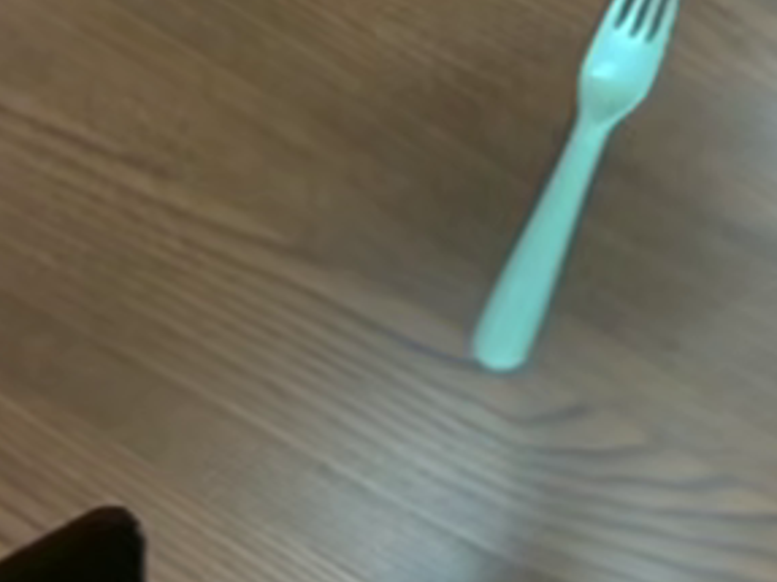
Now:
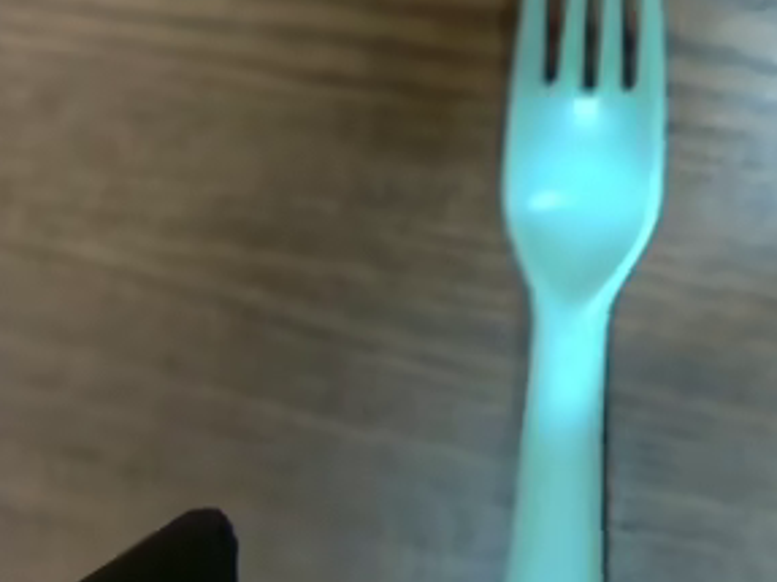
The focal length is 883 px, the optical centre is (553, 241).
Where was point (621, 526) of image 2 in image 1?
[584, 230]
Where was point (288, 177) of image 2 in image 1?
[487, 29]
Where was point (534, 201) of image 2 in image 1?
[594, 72]
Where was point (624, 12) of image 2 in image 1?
[658, 8]
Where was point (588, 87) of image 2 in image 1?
[632, 35]
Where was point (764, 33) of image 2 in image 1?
[713, 37]
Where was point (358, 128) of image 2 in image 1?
[527, 18]
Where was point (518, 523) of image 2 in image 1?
[535, 217]
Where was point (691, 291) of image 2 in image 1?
[646, 138]
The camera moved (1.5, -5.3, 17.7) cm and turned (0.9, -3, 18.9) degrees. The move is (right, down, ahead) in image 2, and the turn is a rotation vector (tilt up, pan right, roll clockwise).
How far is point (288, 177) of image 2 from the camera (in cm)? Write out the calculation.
Match in image 1: (487, 29)
Lens distortion: small
With the camera's turn undone = (487, 29) rotated by (-0.9, 3, -18.9) degrees = (470, 69)
Disparity in x = 470 - 288 = 182 px
Pixels from centre = 470 - 553 = -83 px
Depth = (focal length * move right - pixels from centre * move ahead) / disparity = (883 * 1.5 - (-83) * 17.7) / 182 = (1324.5 - (-1469.1)) / 182 = 2793.6 / 182 = 15.3 cm
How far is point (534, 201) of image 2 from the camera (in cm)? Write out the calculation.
Match in image 1: (594, 72)
Lens distortion: small
With the camera's turn undone = (594, 72) rotated by (-0.9, 3, -18.9) degrees = (585, 74)
Disparity in y = 74 - 201 = -127 px
Pixels from centre = 74 - 241 = -167 px
Depth = (focal length * move down - pixels from centre * move ahead) / disparity = (883 * (-5.3) - (-167) * 17.7) / (-127) = (-4679.9 - (-2955.9)) / (-127) = -1724 / (-127) = 13.6 cm
